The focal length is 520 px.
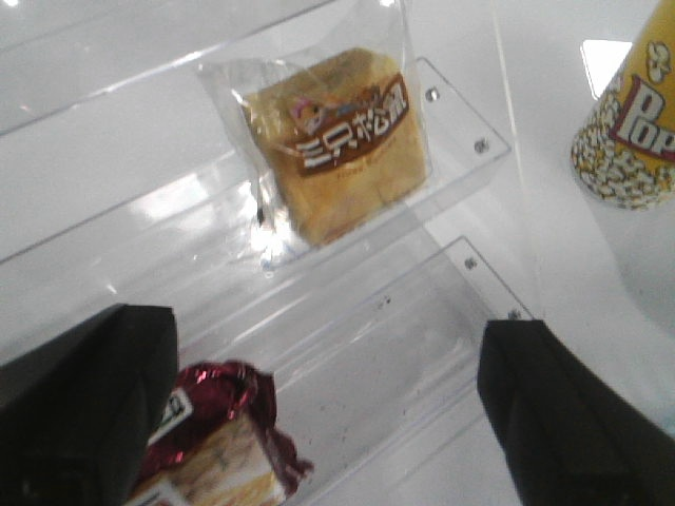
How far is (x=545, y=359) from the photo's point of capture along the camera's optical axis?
0.093m

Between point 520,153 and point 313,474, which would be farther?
point 520,153

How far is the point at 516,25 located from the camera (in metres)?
0.517

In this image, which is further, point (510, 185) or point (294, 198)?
point (510, 185)

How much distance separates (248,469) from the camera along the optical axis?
0.232 m

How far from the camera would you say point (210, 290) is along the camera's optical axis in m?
0.363

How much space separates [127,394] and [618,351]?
36.9 centimetres

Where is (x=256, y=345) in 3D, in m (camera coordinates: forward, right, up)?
(0.347, -0.055, -0.077)

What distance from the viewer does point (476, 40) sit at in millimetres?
504

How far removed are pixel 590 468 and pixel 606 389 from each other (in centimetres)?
2.1

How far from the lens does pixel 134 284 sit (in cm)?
36.1

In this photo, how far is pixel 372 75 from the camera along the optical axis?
0.734ft

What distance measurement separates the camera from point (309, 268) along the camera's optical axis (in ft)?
1.235

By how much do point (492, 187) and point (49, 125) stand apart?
361 millimetres

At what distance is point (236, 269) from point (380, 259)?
0.105 meters

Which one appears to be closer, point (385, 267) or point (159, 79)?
point (385, 267)

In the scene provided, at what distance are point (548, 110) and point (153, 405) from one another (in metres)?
0.456

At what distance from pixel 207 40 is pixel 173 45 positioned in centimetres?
3.0

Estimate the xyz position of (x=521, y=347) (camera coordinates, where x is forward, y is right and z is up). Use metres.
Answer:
(0.097, 0.034, -0.022)

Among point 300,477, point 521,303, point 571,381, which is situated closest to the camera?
point 571,381

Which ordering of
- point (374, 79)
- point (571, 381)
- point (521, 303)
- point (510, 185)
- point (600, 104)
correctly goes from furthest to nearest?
1. point (510, 185)
2. point (600, 104)
3. point (521, 303)
4. point (374, 79)
5. point (571, 381)

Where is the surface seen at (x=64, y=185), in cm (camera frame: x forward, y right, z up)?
(39.5, -20.7, 3.4)

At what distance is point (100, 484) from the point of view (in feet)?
0.231
